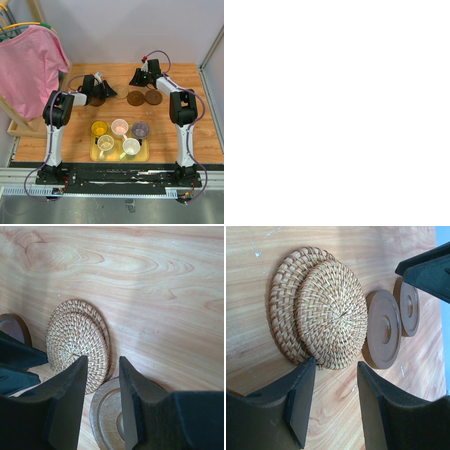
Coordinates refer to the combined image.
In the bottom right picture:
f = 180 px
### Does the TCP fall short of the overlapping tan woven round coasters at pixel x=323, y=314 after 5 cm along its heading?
No

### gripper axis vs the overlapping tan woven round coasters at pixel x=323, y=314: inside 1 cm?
No

